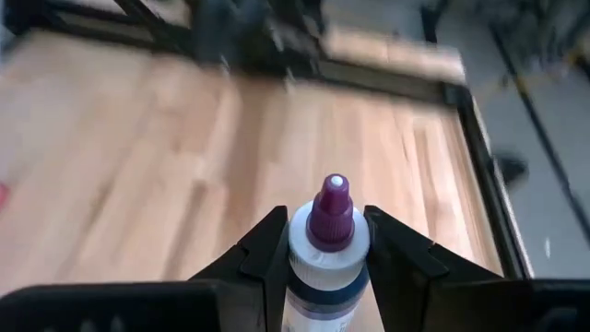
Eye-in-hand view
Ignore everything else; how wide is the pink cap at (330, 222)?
0.012 metres.

